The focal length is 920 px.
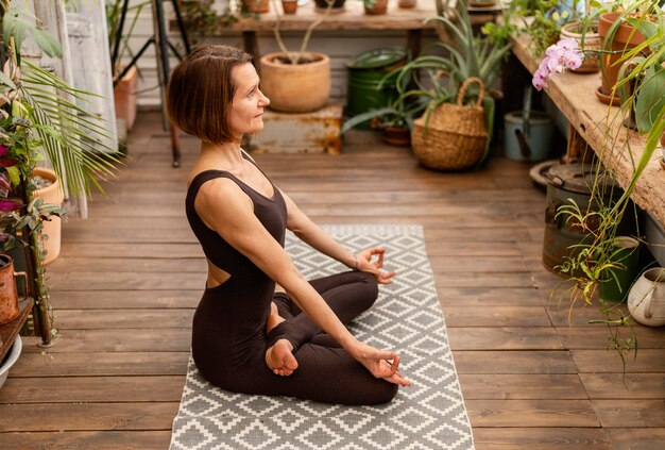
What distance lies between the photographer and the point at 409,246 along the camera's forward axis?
372 cm

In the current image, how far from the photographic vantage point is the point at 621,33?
2994 millimetres

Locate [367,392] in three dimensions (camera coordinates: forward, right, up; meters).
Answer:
(2.60, 0.10, -0.47)

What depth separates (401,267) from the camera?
3535 mm

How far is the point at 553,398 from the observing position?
270 cm

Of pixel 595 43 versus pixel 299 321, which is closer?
pixel 299 321

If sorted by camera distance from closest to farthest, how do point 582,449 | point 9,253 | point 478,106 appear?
point 582,449
point 9,253
point 478,106

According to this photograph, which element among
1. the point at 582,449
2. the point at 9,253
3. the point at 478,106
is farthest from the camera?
the point at 478,106

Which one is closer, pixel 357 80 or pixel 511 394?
pixel 511 394

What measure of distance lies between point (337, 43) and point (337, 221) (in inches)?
68.0

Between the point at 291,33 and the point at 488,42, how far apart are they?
3.85ft

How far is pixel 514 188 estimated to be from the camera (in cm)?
434

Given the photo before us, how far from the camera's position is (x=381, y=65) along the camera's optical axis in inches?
198

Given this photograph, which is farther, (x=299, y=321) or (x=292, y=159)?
(x=292, y=159)

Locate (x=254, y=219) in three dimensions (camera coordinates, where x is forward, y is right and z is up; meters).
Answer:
(2.43, -0.21, 0.01)

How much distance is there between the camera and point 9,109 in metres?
2.70

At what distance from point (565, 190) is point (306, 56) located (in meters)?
2.07

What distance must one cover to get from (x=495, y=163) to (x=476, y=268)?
1279 mm

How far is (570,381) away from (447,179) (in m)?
1.83

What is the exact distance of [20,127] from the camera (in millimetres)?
2592

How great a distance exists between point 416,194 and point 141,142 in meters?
1.62

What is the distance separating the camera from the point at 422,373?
2.81m

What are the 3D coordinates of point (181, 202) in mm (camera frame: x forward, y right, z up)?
(4180, -687, 101)
